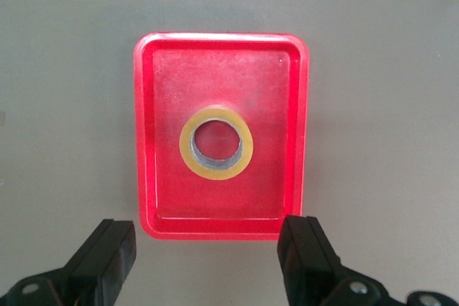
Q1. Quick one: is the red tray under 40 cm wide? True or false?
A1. true

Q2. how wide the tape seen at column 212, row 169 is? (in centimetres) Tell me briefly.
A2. I'd put it at 11.0 cm.

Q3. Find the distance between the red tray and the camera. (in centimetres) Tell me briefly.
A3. Maybe 53.4 cm.

